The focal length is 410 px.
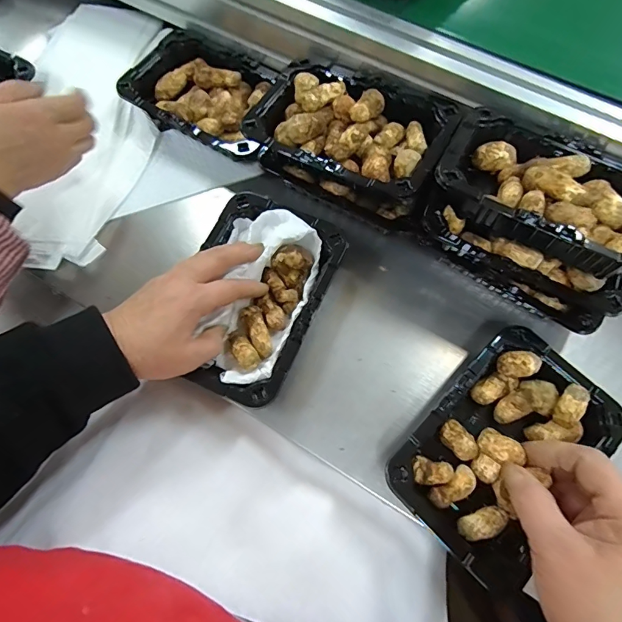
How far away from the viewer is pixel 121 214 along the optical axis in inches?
17.54

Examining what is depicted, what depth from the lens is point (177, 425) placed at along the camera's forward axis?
395 millimetres

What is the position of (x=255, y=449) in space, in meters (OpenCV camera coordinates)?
(-0.053, 0.133, 0.400)

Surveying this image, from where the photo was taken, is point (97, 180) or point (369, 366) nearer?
point (369, 366)

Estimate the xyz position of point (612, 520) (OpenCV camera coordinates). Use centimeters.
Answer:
(16.8, 11.6, 23.1)

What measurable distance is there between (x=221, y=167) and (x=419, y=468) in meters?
0.38

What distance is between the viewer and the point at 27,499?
1.236ft

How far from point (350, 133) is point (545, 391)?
0.966ft

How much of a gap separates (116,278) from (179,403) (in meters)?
0.18

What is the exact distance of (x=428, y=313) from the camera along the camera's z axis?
0.42m

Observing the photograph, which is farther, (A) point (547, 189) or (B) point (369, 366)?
(B) point (369, 366)

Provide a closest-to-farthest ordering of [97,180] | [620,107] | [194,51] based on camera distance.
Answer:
[620,107] < [97,180] < [194,51]

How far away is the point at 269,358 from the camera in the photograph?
367 mm

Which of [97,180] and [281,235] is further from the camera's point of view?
[97,180]

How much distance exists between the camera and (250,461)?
392 millimetres

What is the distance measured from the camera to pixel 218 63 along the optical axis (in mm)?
507

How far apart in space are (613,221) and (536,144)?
0.10 m

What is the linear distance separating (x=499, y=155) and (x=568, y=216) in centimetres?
8.9

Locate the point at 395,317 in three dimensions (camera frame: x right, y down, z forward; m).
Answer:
(0.085, 0.006, 0.419)

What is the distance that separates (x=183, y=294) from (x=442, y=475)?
260mm

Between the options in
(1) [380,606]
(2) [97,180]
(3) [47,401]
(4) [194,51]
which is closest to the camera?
(3) [47,401]

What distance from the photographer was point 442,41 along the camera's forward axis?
397mm

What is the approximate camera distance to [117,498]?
35.7 cm
